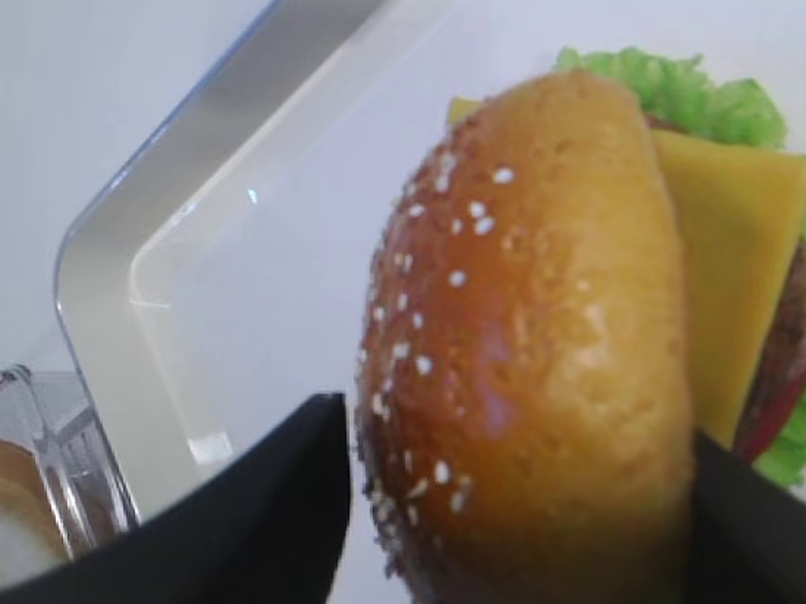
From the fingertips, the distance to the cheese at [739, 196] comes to 3 inches.
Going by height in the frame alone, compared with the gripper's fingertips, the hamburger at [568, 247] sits higher.
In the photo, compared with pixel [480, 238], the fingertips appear lower.
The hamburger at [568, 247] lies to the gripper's right.
